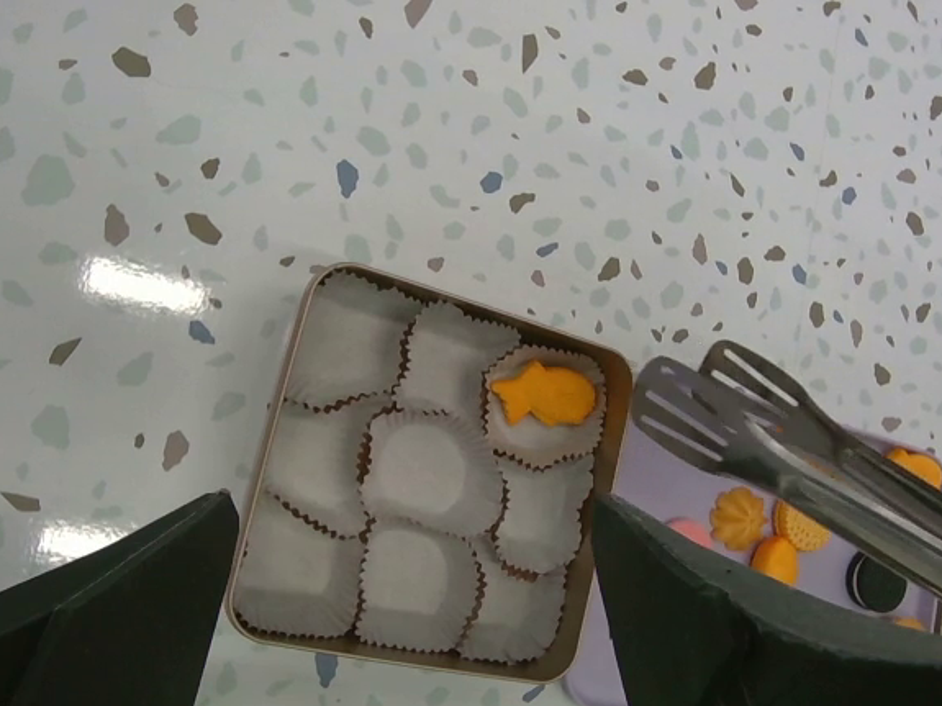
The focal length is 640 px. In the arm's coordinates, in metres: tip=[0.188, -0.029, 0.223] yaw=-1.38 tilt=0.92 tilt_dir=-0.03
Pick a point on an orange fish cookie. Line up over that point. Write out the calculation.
Orange fish cookie: at (551, 393)
Where the gripper would land: (316, 459)
Error right in the image ≈ 0.135 m
Error up in the image ≈ 0.038 m
Image right, in the arm's axes = (cos(yaw), sin(yaw)) = (cos(-1.38), sin(-1.38)) = (0.190, -0.982)
Image up, in the arm's axes = (-sin(yaw), cos(yaw)) = (0.982, 0.190)
Move = error right × image right + error up × image up = 0.135 × (0.190, -0.982) + 0.038 × (0.982, 0.190) = (0.063, -0.125) m
New position = tip + move = (0.188, -0.029) + (0.063, -0.125) = (0.251, -0.154) m
Length of the move = √(0.063² + (-0.125)²) = 0.140 m
Lined up to begin with (within 0.02 m)? 0.140 ≥ 0.02, so no
